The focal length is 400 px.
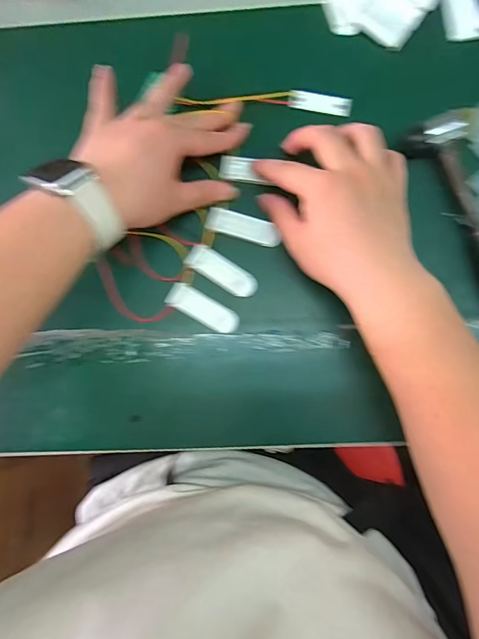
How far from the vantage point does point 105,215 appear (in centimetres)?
27.4

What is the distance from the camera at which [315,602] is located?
256mm

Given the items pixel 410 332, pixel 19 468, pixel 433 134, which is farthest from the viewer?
pixel 19 468

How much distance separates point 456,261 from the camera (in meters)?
0.338

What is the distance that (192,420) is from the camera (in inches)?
13.25

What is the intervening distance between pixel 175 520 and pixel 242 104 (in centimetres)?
34.7

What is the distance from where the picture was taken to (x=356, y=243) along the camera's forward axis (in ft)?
0.902

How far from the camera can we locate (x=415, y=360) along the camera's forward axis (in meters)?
0.259

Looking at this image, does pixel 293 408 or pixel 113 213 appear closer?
pixel 113 213

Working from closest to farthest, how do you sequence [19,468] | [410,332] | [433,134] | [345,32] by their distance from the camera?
[410,332] → [433,134] → [345,32] → [19,468]

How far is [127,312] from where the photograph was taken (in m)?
0.341

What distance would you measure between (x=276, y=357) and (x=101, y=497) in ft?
0.811

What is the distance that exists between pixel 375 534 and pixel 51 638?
0.264 meters

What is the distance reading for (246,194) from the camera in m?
0.344

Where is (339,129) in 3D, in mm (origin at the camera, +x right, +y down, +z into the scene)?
(78, -148, 309)

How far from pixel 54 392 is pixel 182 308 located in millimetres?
130

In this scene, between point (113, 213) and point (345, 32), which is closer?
point (113, 213)

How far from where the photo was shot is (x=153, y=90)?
0.337 meters

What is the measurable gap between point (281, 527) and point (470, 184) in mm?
319

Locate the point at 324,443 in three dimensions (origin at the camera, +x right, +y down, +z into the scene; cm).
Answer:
(7.2, 10.4, 33.3)

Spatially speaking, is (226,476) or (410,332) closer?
(410,332)

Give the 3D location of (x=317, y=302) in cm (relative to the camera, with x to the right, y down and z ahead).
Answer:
(6.7, -1.5, 33.9)

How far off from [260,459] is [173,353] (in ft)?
0.483
